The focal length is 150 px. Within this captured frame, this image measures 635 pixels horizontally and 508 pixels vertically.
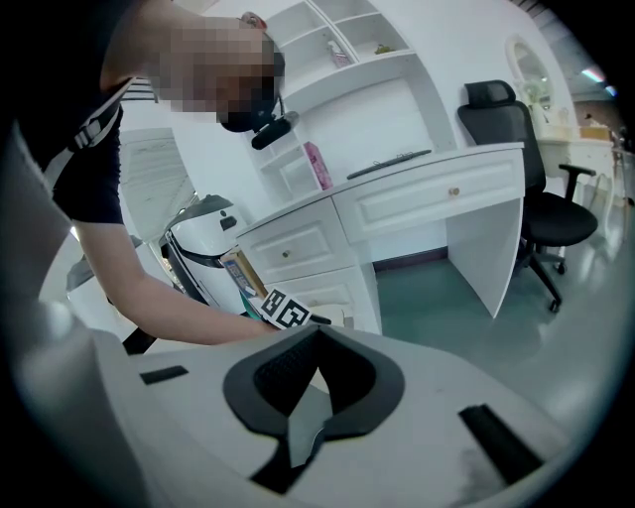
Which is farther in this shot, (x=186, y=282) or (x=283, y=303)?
(x=186, y=282)

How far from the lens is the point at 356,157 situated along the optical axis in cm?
86.7

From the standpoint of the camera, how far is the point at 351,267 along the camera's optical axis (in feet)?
1.53

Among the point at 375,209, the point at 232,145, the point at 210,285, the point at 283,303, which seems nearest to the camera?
the point at 283,303

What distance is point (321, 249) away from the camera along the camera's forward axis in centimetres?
46.4

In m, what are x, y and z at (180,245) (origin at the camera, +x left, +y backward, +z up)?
(1.009, -0.873, 0.035)

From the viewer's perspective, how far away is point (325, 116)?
2.576ft

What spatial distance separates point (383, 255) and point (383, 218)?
89.1 cm

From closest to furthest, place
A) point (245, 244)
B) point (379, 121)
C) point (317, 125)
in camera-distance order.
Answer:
point (245, 244), point (379, 121), point (317, 125)

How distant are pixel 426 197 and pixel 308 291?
49.0 cm

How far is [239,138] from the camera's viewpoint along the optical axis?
100.5cm

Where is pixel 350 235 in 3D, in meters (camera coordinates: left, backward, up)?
(-0.096, -0.421, 0.042)

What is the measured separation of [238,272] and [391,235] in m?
1.08

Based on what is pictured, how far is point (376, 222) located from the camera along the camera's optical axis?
0.39m

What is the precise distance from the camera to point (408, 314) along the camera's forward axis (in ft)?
2.57

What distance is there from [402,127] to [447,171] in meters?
0.72

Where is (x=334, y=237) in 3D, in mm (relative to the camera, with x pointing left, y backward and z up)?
(-52, -435, 37)

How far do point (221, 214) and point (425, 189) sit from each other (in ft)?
4.03

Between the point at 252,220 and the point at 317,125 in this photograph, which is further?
the point at 252,220

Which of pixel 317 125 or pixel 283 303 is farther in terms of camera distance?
pixel 317 125

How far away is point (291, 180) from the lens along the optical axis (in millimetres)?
1040

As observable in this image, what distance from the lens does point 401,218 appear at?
0.36 metres

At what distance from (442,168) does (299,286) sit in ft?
1.91
